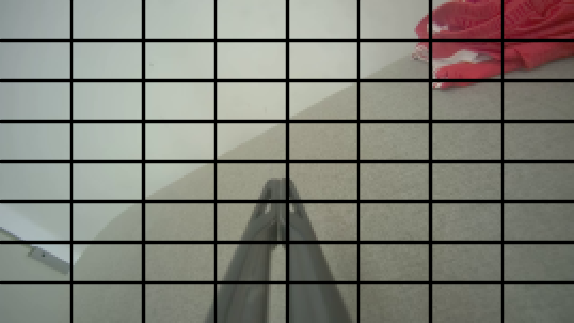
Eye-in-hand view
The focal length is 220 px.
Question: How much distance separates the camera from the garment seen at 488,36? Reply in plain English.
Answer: Depth: 8.7 inches.

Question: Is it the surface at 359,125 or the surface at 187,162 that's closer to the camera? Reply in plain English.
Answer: The surface at 359,125 is in front.

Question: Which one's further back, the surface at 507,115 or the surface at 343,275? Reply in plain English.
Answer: It would be the surface at 507,115.

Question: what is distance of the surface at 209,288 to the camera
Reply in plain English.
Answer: Roughly 8.2 inches.

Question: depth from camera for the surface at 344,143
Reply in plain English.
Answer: It's about 10.8 inches away.

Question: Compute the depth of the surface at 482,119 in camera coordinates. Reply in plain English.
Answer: Looks like 7.9 inches.

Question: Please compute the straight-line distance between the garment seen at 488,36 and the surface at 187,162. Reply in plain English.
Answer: Just about 29.1 inches.

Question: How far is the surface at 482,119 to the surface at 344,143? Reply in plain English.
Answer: Roughly 5.3 inches in a straight line.

